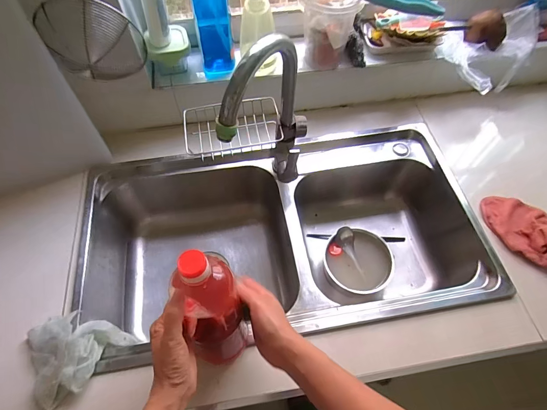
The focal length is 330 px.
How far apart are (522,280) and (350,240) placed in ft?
1.08

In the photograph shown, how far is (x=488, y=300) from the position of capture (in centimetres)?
58.0

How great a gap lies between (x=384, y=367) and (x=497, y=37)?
0.76 metres

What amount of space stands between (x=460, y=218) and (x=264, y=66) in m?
0.54

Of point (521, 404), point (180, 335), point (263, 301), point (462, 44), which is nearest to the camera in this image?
point (180, 335)

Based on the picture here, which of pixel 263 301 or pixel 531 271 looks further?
pixel 531 271

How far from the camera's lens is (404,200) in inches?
31.98

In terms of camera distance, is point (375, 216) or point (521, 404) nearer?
point (375, 216)

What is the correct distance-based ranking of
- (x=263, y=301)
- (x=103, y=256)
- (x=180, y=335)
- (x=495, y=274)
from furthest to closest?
(x=103, y=256) > (x=495, y=274) > (x=263, y=301) > (x=180, y=335)

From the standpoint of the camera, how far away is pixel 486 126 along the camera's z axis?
1235mm

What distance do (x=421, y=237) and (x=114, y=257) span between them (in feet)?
2.35

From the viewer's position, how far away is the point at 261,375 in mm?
522

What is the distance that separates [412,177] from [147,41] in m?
0.65

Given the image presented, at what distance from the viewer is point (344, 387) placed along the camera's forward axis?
0.36m

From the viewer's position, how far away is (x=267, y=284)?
79.6 centimetres

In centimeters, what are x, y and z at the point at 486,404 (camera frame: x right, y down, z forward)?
(99.6, 93.6, 152.8)

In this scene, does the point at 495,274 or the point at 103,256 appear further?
the point at 103,256

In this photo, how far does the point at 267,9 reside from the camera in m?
0.63

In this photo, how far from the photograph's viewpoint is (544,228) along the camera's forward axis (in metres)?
0.62

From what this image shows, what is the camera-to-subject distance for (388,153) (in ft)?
2.60

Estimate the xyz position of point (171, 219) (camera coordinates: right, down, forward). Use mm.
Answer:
(-259, 36, 830)

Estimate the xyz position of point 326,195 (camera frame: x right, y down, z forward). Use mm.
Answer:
(139, -26, 858)

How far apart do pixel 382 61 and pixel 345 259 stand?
47.4 centimetres
